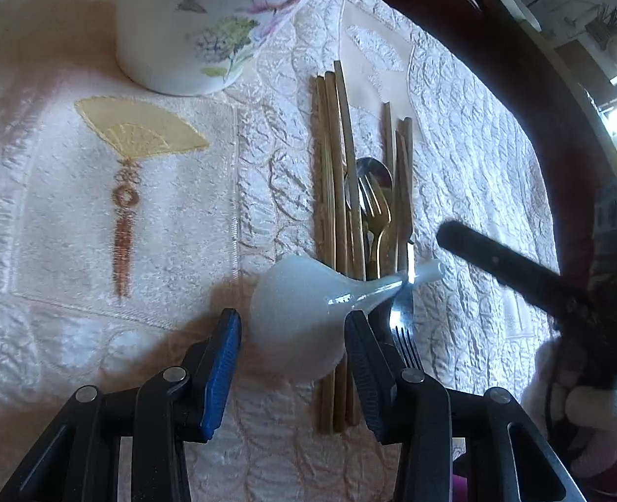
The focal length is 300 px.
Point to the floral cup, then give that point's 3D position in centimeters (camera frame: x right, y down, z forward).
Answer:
(207,9), at (-4.0, -10.0, 9.1)

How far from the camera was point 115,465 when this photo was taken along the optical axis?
2.09 inches

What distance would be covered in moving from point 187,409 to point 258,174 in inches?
4.71

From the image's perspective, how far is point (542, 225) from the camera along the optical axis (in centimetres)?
40.2

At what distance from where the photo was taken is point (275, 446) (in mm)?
115

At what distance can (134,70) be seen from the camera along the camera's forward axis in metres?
0.123

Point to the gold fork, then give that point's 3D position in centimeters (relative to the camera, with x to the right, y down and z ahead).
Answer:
(377, 221), at (4.4, -1.9, 18.9)

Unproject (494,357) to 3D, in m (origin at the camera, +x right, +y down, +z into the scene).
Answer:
(0.176, 0.099, 0.233)

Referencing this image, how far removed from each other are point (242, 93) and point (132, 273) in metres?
0.127

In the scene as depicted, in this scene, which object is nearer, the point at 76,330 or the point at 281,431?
the point at 76,330

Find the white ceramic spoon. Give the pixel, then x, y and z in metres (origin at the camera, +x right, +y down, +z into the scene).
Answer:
(296, 314), at (-0.005, 0.026, 0.121)

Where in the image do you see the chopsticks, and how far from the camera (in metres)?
(335,231), 0.168 metres

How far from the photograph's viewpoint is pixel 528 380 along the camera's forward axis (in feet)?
0.921

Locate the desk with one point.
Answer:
[25,231]

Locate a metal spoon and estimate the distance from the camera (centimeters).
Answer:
(369, 176), 19.0 centimeters

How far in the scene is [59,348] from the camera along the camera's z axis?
8.0 centimetres

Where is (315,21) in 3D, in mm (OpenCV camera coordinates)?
(10, -202, 211)

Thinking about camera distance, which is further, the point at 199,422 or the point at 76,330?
the point at 76,330

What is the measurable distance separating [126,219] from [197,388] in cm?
7.8

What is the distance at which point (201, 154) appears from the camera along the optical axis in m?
0.140

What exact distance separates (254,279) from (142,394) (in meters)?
0.077

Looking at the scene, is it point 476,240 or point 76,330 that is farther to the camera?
point 476,240

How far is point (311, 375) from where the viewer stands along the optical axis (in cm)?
12.4
